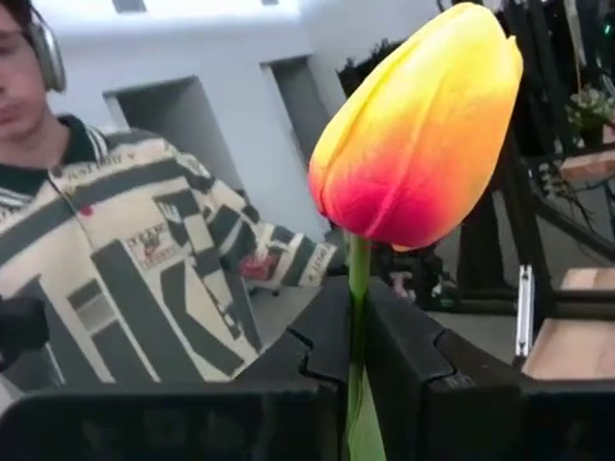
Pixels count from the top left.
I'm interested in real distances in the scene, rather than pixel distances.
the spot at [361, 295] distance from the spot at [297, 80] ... 471.4 cm
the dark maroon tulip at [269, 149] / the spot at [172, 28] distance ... Can't see any dark maroon tulip
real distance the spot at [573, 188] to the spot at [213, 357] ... 143.8 cm
